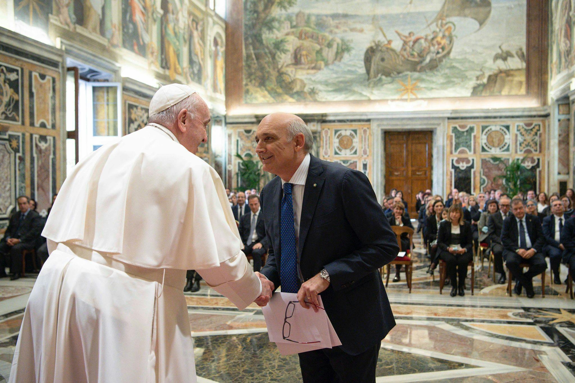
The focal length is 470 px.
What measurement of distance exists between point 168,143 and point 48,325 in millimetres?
822

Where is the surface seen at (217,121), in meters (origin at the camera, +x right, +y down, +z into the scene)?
(-2.58, -2.58, 17.38)

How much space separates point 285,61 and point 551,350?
15.0 m

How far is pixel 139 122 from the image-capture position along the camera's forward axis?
39.0ft

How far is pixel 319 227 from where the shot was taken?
2156 millimetres

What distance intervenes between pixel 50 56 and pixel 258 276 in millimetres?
8446

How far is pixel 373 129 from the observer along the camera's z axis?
1688 centimetres

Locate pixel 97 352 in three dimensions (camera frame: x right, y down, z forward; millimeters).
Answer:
(-689, 586, 1711)

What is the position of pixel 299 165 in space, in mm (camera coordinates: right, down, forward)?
(58, -124, 2285)

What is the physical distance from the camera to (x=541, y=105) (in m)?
15.8

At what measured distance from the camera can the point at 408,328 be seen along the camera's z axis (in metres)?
5.02

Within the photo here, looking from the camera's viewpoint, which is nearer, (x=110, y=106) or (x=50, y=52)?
(x=50, y=52)

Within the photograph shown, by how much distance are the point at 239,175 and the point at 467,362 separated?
46.8ft

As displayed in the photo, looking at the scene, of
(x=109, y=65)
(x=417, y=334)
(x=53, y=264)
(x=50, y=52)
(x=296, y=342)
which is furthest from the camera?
(x=109, y=65)

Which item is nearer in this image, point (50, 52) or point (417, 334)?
point (417, 334)

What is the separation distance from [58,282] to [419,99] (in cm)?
1638

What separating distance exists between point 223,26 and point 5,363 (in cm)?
1583

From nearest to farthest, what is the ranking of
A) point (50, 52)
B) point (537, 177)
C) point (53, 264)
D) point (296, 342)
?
point (53, 264), point (296, 342), point (50, 52), point (537, 177)

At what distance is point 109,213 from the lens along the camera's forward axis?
1.80 m

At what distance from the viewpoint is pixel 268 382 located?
11.9 feet

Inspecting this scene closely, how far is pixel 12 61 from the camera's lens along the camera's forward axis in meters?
8.13

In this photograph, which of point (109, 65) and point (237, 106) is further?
point (237, 106)

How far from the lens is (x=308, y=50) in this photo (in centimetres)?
1756
